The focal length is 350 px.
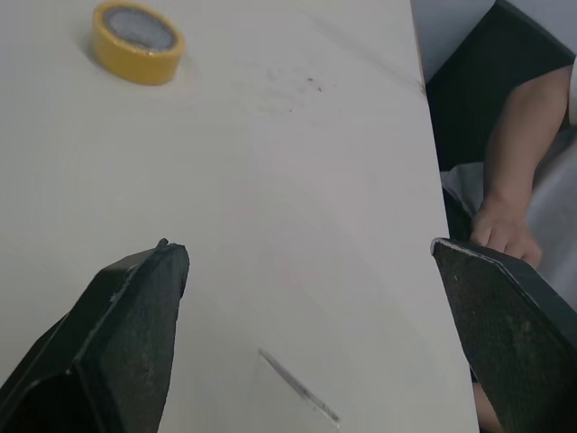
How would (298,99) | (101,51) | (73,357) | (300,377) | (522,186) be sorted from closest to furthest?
(73,357) < (300,377) < (101,51) < (298,99) < (522,186)

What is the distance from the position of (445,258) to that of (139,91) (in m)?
0.187

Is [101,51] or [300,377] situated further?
[101,51]

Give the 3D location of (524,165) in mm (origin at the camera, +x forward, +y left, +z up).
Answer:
(526, -351, 77)

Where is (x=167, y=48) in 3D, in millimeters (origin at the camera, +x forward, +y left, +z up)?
(207, 71, 99)

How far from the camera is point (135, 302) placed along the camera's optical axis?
0.218ft

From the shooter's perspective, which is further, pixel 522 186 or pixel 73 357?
pixel 522 186

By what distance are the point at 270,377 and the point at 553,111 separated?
0.608 m

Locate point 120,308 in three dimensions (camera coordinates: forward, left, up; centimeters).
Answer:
(6.3, 3.0, -1.6)

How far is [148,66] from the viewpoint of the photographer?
0.202 metres

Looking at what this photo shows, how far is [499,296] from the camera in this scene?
2.85 inches

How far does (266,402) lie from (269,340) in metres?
0.024

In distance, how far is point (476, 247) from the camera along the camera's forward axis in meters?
0.088

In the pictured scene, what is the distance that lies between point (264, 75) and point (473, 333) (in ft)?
0.800

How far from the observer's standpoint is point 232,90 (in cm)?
24.6

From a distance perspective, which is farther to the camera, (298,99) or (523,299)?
(298,99)

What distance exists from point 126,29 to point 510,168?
53.7 centimetres

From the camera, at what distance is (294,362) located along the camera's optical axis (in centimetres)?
15.3

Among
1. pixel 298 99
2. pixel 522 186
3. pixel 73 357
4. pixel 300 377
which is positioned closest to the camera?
pixel 73 357

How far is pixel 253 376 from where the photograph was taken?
5.53 inches

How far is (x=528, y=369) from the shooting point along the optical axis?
6.4 cm

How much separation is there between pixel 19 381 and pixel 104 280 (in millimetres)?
20

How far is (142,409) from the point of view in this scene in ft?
0.220
